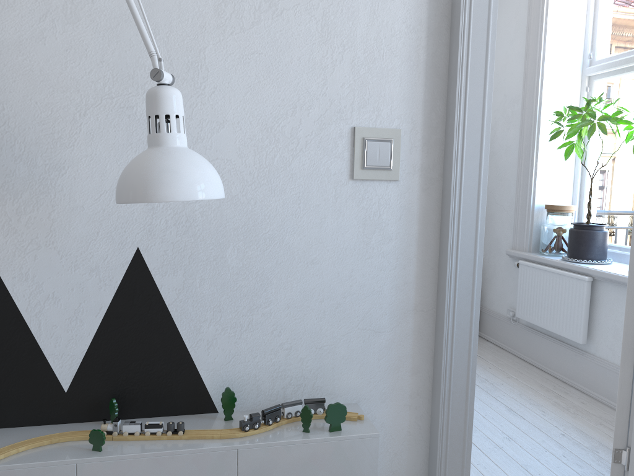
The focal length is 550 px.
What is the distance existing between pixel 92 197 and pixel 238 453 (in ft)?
2.15

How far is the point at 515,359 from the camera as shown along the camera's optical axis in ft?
12.5

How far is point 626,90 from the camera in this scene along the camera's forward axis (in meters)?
3.42

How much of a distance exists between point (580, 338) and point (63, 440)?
2.90 metres

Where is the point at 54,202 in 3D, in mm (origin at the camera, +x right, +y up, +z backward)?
(-581, 89, -1216)

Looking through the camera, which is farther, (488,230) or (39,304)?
(488,230)

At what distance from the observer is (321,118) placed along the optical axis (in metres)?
1.33

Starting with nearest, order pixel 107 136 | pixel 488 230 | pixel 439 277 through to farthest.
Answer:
pixel 107 136, pixel 439 277, pixel 488 230

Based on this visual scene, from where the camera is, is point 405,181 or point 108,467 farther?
point 405,181

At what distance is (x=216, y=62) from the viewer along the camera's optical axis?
1.26 metres

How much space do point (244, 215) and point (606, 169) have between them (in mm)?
3095

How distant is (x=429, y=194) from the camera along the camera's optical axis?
1.42 metres

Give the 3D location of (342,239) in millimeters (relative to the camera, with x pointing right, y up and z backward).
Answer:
(65, 7, -1380)

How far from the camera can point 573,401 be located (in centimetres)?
309

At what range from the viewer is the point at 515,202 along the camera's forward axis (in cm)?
393

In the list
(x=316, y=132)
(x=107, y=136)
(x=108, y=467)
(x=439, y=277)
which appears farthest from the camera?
(x=439, y=277)

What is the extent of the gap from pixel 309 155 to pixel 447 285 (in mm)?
481

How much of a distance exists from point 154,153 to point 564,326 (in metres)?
3.03

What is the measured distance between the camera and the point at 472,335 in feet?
4.72

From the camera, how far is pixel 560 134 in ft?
11.5

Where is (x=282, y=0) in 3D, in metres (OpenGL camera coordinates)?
(-0.08, 0.56, -1.28)

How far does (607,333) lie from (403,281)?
7.30ft
